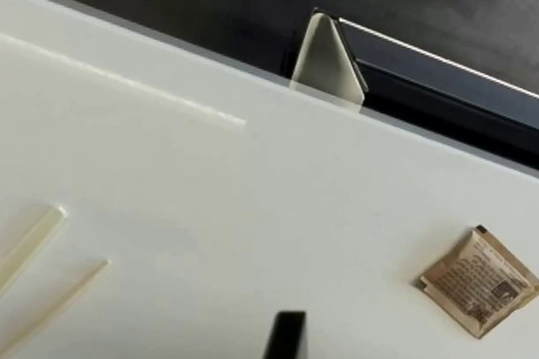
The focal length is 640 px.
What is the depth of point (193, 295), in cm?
36.2
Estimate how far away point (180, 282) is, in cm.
35.9
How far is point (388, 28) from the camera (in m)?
1.133
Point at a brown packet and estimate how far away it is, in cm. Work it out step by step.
Position in the image: (481, 281)
Endpoints: (449, 316), (510, 252)
Apparent span = √((510 − 449)² + (316 − 252)²) = 88 px
Physical span ≈ 5.1 cm
Distance = focal length × physical span / apparent span = 640 × 5.1 / 88 = 37.1 cm
